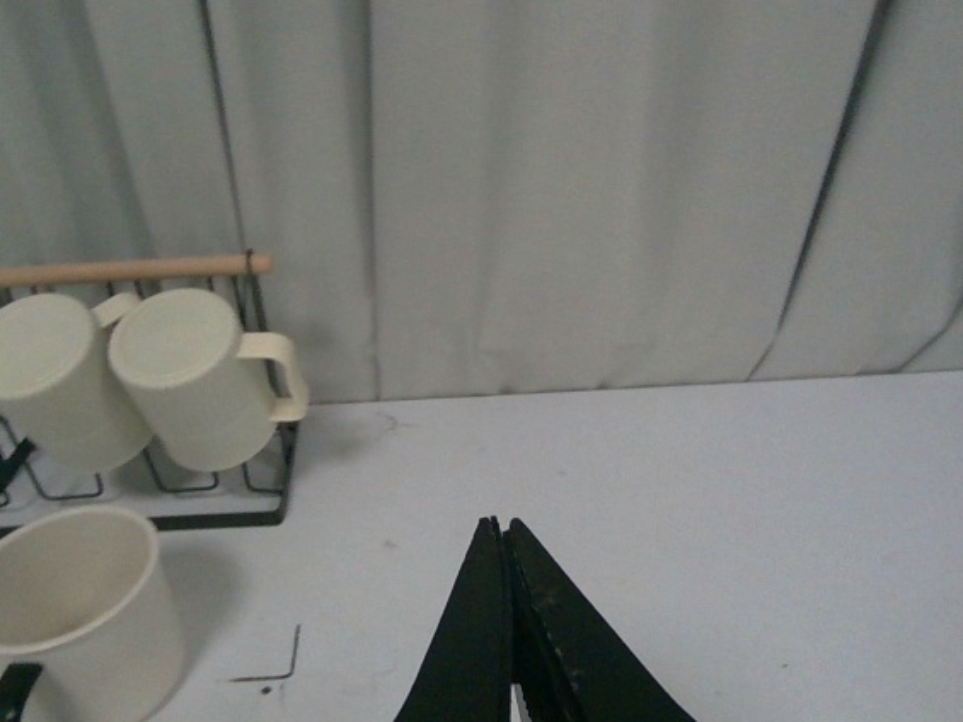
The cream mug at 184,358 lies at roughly 384 millimeters from the camera.
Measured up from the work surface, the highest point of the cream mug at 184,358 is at 167 millimeters.
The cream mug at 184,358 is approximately 88 millimeters in width.
